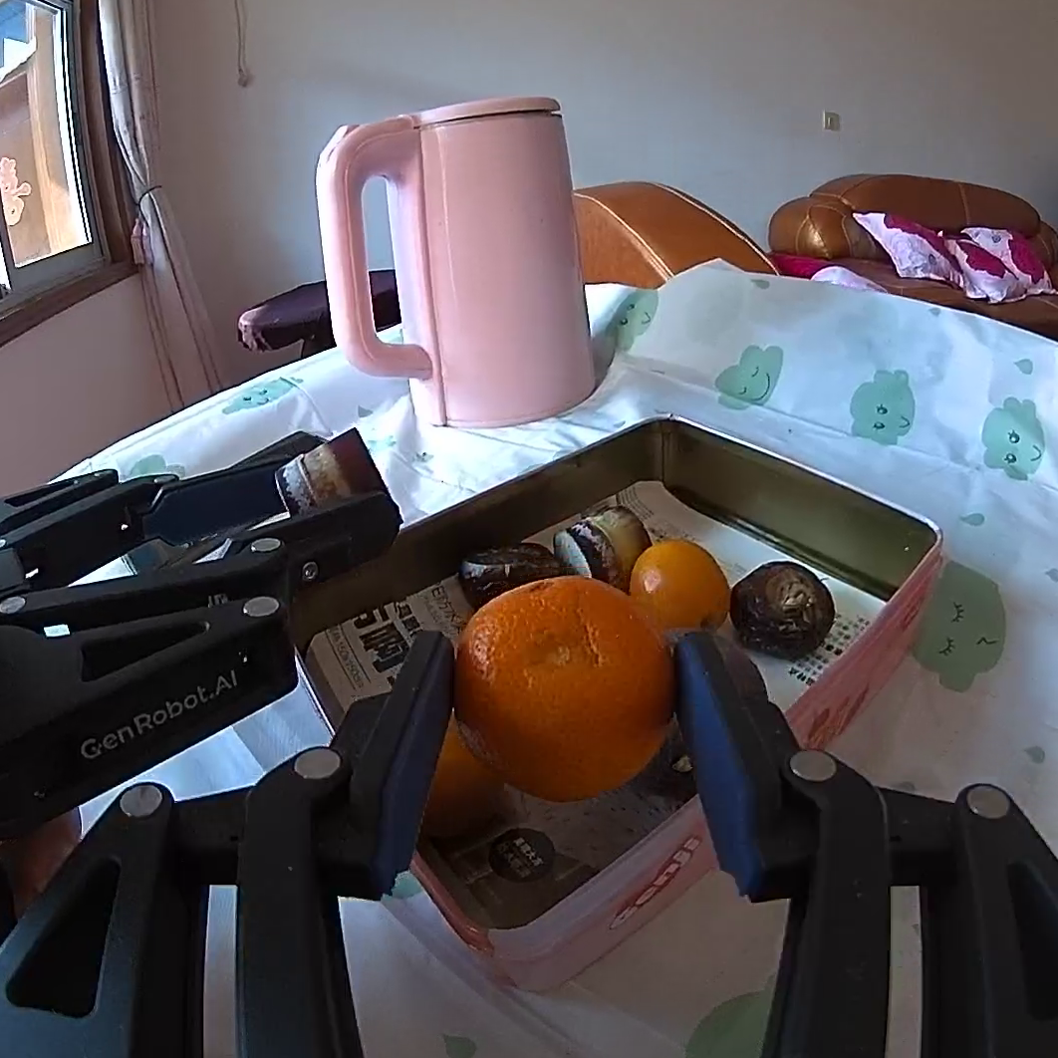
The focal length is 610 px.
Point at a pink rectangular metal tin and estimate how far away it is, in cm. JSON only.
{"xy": [900, 641], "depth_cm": 18.2}
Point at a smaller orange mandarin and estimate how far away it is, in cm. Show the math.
Location: (678, 583)
Edge pixels: (630, 584), (727, 584)
Span in pixels = 727 − 630 = 97 px
Actual span ≈ 3.5 cm
Depth = focal length × actual span / span in pixels = 610 × 3.5 / 97 = 22.0 cm
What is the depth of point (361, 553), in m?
0.155
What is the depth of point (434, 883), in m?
0.107
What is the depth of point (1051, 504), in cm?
26.3
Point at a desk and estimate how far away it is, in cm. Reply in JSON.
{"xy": [1049, 501], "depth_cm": 26.5}
